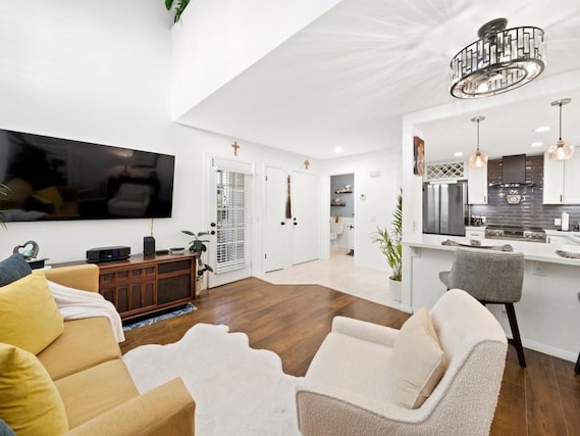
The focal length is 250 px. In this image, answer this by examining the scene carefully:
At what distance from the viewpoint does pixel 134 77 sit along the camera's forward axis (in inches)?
123

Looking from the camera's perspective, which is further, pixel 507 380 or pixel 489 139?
pixel 489 139

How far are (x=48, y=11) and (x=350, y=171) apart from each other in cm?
481

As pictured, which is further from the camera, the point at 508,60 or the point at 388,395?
the point at 508,60

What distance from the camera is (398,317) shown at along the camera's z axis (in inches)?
109

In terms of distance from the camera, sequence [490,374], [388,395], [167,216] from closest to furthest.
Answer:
[490,374]
[388,395]
[167,216]

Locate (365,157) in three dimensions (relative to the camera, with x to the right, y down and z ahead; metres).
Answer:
(1.58, -1.25, 5.13)

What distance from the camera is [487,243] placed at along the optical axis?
2538 mm

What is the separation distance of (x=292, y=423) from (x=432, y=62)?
2.67 meters

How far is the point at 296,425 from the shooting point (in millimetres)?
1386

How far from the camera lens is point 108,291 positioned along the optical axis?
101 inches

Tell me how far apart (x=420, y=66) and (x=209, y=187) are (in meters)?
3.03

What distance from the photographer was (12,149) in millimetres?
2358

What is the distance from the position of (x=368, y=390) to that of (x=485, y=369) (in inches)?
20.1

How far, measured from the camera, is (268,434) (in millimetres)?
1334

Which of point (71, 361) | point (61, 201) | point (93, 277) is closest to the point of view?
point (71, 361)

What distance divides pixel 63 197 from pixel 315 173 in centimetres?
431

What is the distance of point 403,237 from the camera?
2970 millimetres

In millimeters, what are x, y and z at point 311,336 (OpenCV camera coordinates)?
(209, 1127, 2376)

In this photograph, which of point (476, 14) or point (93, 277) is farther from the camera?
point (93, 277)

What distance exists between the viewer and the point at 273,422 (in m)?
1.41

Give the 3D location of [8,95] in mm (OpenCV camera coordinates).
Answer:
(-2640, -1152, 2422)

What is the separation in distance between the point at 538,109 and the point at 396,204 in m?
2.40
